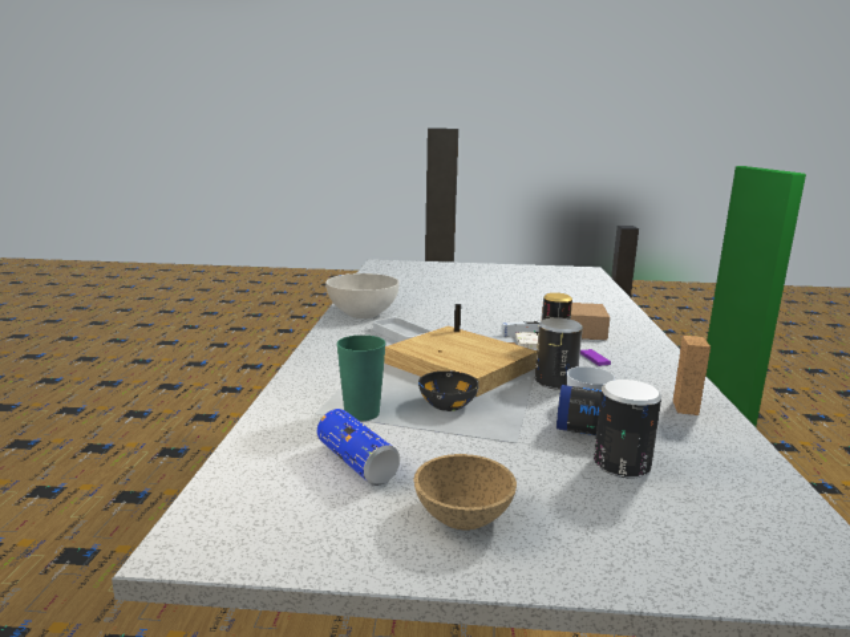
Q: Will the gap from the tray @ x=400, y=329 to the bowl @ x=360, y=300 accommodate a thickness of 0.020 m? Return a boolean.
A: True
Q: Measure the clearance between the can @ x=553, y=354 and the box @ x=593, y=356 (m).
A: 0.091 m.
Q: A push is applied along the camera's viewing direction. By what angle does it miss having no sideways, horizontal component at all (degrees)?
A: 73 deg.
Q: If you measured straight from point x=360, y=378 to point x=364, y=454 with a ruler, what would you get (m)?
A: 0.171 m.
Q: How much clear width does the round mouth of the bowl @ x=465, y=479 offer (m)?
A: 0.107 m.
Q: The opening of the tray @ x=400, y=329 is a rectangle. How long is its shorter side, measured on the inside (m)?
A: 0.059 m.
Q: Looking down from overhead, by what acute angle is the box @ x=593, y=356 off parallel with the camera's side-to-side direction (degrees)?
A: 74 deg.
